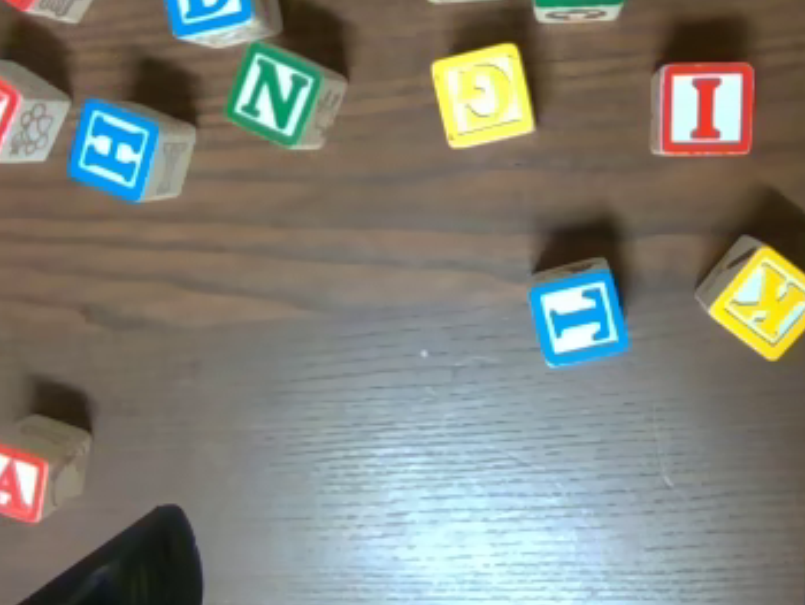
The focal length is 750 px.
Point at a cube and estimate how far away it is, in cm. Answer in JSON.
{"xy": [757, 293], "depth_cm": 25.6}
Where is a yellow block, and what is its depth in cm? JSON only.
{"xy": [481, 90], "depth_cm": 25.4}
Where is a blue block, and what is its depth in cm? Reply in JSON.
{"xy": [573, 302], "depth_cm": 26.3}
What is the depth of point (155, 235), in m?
0.31
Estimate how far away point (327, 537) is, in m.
0.32
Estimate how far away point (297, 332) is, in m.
0.31
